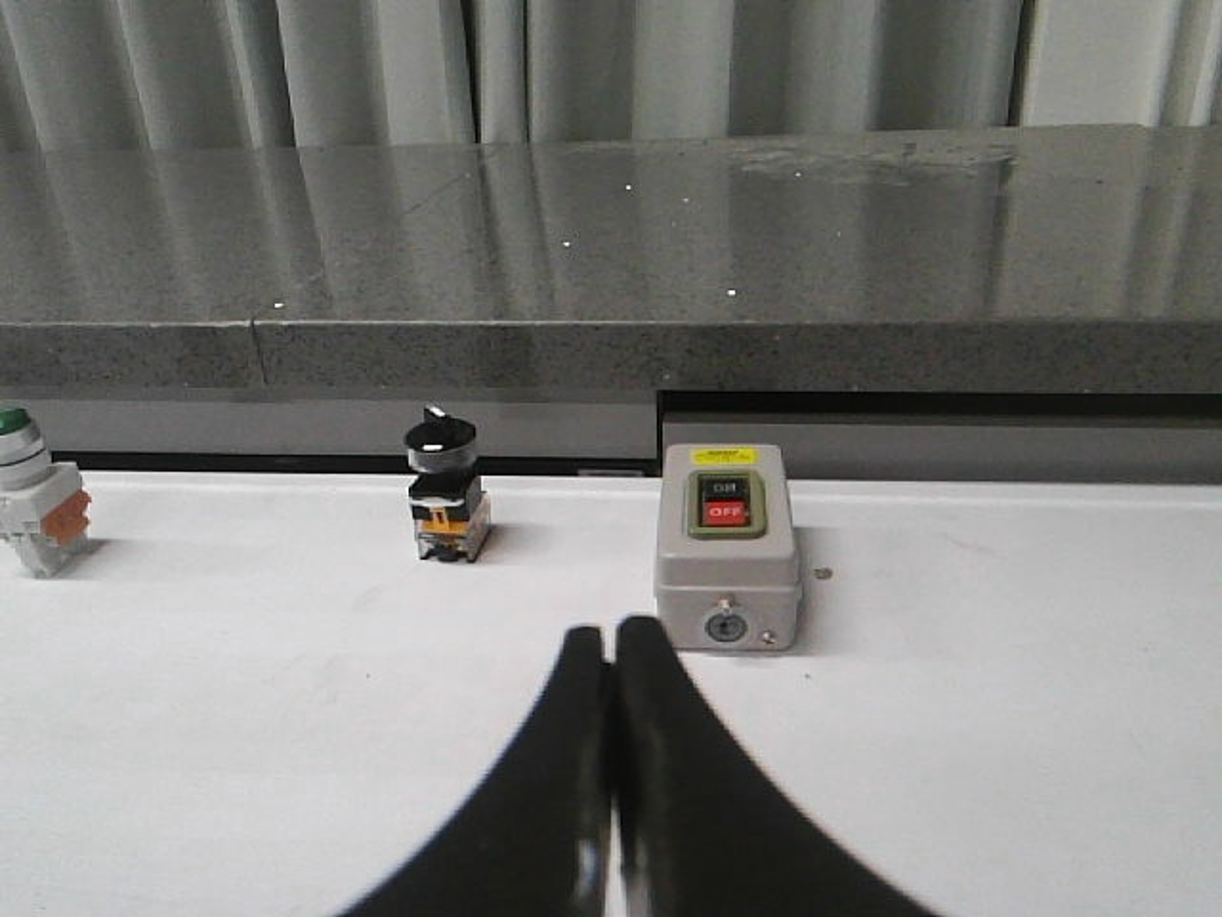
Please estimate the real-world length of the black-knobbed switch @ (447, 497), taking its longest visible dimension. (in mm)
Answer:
Maybe 77 millimetres.
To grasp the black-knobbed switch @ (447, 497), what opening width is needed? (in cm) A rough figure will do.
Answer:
roughly 3 centimetres
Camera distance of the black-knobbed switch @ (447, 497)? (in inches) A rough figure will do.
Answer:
The depth is 18 inches.
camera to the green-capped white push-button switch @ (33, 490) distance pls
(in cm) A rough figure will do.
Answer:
Somewhere near 45 centimetres.
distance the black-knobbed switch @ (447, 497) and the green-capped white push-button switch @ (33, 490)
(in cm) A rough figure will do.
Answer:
That's roughly 20 centimetres.
